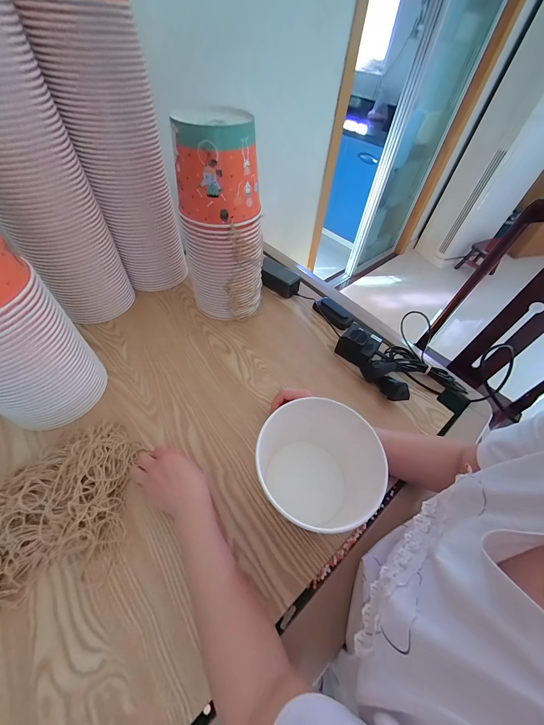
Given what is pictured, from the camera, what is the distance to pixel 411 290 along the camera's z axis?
2.062 metres

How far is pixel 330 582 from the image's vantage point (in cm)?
39.3

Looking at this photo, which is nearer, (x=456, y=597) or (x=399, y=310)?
(x=456, y=597)

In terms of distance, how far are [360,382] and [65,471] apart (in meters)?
0.533

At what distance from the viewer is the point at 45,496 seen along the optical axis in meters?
0.362

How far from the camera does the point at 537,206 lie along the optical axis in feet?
2.470

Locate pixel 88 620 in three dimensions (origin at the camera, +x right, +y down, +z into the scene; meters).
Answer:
(-0.223, 0.313, 0.323)

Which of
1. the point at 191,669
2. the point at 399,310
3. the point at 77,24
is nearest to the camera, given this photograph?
the point at 191,669

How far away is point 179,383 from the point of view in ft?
1.766

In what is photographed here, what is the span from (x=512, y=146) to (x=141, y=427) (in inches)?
104.79

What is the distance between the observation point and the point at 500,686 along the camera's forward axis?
15.2cm

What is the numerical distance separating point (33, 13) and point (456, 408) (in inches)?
36.85

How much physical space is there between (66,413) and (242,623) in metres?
0.412

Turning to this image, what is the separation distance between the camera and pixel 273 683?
24.9 cm

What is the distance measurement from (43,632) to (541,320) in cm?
133.6

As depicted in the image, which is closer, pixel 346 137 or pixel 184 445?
pixel 184 445

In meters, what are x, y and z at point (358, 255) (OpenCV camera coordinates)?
(0.672, -0.829, 2.069)

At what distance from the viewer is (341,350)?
1.970 ft

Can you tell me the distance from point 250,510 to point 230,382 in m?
0.239

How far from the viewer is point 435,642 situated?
0.192 m

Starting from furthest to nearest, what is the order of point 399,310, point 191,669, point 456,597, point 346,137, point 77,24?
point 399,310, point 346,137, point 77,24, point 191,669, point 456,597

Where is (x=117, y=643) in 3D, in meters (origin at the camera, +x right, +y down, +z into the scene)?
(-0.182, 0.332, 0.315)

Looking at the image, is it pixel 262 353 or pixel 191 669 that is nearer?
pixel 191 669
